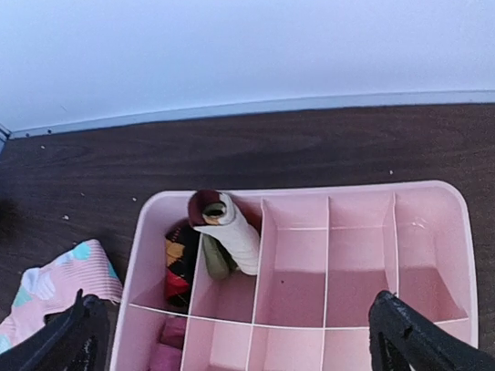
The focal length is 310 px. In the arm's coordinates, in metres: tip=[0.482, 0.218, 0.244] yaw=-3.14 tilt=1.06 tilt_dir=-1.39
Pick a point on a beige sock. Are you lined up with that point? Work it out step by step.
Beige sock: pixel (232, 230)
Spot straight below the gripper: (307, 329)
Error right in the image ≈ -0.047 m
Error up in the image ≈ 0.085 m
Image right, in the arm's axes = (cos(yaw), sin(yaw)) = (cos(-3.14), sin(-3.14)) = (-1.000, -0.002)
Image up, in the arm's axes = (-sin(yaw), cos(yaw)) = (0.002, -1.000)
Move = error right × image right + error up × image up = -0.047 × (-1.000, -0.002) + 0.085 × (0.002, -1.000) = (0.047, -0.085) m
New position = tip + move = (0.482, 0.218) + (0.047, -0.085) = (0.529, 0.133) m
Distance to move = √(0.047² + (-0.085)²) = 0.097 m
Lined up (within 0.02 m)? 0.097 ≥ 0.02, so no
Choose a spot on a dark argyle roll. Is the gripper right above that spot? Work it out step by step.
Dark argyle roll: pixel (175, 266)
Spot straight below the gripper: (307, 329)
Error right in the image ≈ -0.127 m
Error up in the image ≈ 0.069 m
Image right, in the arm's axes = (cos(yaw), sin(yaw)) = (cos(-3.14), sin(-3.14)) = (-1.000, -0.002)
Image up, in the arm's axes = (-sin(yaw), cos(yaw)) = (0.002, -1.000)
Move = error right × image right + error up × image up = -0.127 × (-1.000, -0.002) + 0.069 × (0.002, -1.000) = (0.127, -0.069) m
New position = tip + move = (0.482, 0.218) + (0.127, -0.069) = (0.609, 0.149) m
Distance to move = √(0.127² + (-0.069)²) = 0.145 m
Lined up (within 0.02 m)? 0.145 ≥ 0.02, so no
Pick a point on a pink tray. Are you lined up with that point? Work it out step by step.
Pink tray: pixel (355, 191)
Spot straight below the gripper: (307, 329)
Error right in the image ≈ 0.061 m
Error up in the image ≈ 0.105 m
Image right, in the arm's axes = (cos(yaw), sin(yaw)) = (cos(-3.14), sin(-3.14)) = (-1.000, -0.002)
Image up, in the arm's axes = (-sin(yaw), cos(yaw)) = (0.002, -1.000)
Move = error right × image right + error up × image up = 0.061 × (-1.000, -0.002) + 0.105 × (0.002, -1.000) = (-0.061, -0.105) m
New position = tip + move = (0.482, 0.218) + (-0.061, -0.105) = (0.421, 0.113) m
Distance to move = √((-0.061)² + (-0.105)²) = 0.121 m
Lined up (within 0.02 m)? 0.121 ≥ 0.02, so no
